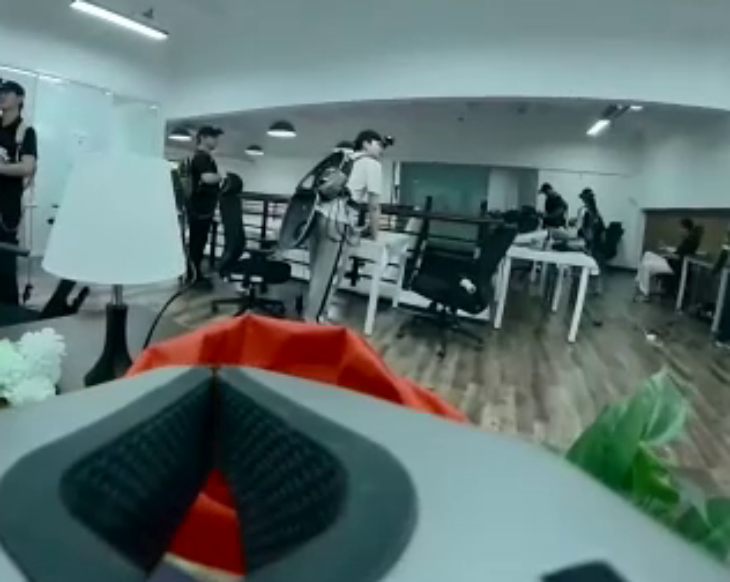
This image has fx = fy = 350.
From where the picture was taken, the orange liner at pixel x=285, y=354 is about 25.5 centimeters away.
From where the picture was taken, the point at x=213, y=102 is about 409.2 centimeters away.
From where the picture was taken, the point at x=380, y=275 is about 279.5 centimeters away.
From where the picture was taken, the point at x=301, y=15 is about 334.6 centimeters away.
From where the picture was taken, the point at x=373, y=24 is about 323.9 centimeters away.
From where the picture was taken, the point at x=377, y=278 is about 280.1 centimeters away.
